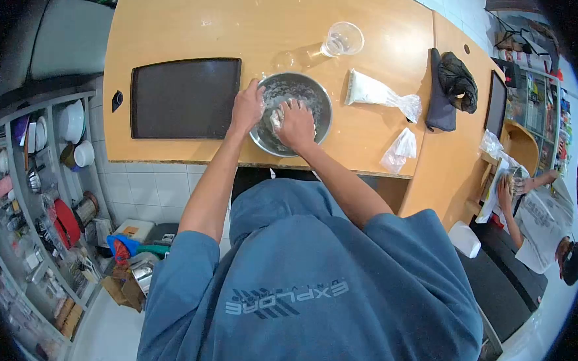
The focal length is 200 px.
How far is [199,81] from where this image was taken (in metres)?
0.472

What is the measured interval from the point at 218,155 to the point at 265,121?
8.28 inches

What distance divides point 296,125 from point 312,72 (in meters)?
0.194

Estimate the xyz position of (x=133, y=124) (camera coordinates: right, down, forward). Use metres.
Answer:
(-0.495, -0.185, 0.488)

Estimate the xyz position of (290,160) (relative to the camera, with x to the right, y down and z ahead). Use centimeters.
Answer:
(0.5, -6.0, 61.5)

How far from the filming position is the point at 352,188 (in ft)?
1.207

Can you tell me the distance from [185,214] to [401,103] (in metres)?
0.629

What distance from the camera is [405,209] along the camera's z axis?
0.760 m

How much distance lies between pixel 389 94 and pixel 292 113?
32.4cm

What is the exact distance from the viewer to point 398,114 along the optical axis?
579mm

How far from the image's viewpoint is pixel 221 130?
0.518 metres

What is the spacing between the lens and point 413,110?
1.715ft

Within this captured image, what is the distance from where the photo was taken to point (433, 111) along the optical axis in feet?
1.780

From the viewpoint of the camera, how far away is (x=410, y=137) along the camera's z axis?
59.5cm

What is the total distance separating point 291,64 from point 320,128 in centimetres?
20.5

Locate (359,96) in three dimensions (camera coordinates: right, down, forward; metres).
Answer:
(0.200, -0.240, 0.517)

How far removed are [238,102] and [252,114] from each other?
0.158 feet

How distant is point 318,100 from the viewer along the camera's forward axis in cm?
51.8
